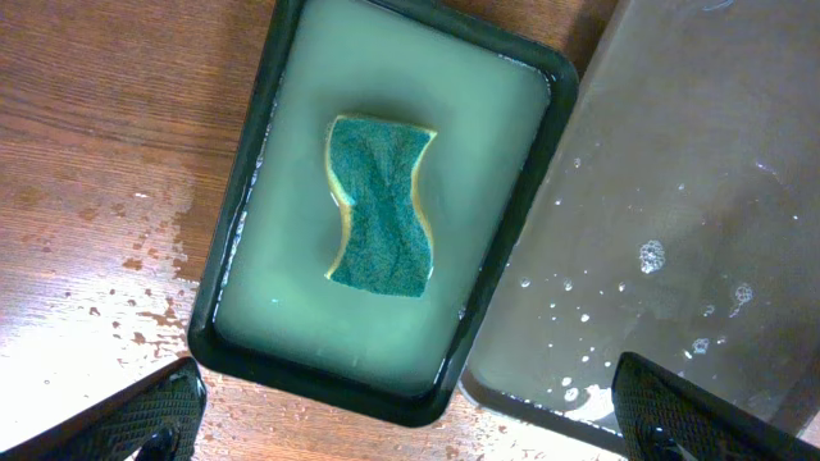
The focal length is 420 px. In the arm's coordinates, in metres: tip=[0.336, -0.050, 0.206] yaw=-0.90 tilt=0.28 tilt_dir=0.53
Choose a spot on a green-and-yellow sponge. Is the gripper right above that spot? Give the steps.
Green-and-yellow sponge: pixel (377, 147)
Where the gripper would land: (399, 230)
Error right in the image: about -0.014 m
Error up in the image: about 0.055 m
Image right, in the arm's axes = (cos(yaw), sin(yaw)) = (cos(-0.90), sin(-0.90)) = (0.622, -0.783)
Image up, in the arm's axes = (-sin(yaw), cos(yaw)) = (0.783, 0.622)
Move = error right * image right + error up * image up = -0.014 * (0.622, -0.783) + 0.055 * (0.783, 0.622) = (0.034, 0.045) m
Target = tip + move = (0.336, -0.050) + (0.034, 0.045) = (0.370, -0.005) m
Length of the move = sqrt(0.034^2 + 0.045^2) = 0.056 m
Lined up (within 0.02 m)? 0.056 >= 0.02, so no
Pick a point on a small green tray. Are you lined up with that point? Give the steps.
Small green tray: pixel (414, 411)
Where the gripper would land: (399, 230)
Error right in the image: about 0.013 m
Error up in the image: about -0.146 m
Image right, in the arm's axes = (cos(yaw), sin(yaw)) = (cos(-0.90), sin(-0.90)) = (0.622, -0.783)
Image up, in the arm's axes = (-sin(yaw), cos(yaw)) = (0.783, 0.622)
Move = error right * image right + error up * image up = 0.013 * (0.622, -0.783) + (-0.146) * (0.783, 0.622) = (-0.106, -0.101) m
Target = tip + move = (0.336, -0.050) + (-0.106, -0.101) = (0.230, -0.151) m
Length of the move = sqrt((-0.106)^2 + (-0.101)^2) = 0.146 m
Lined up (within 0.02 m)? 0.146 >= 0.02, so no
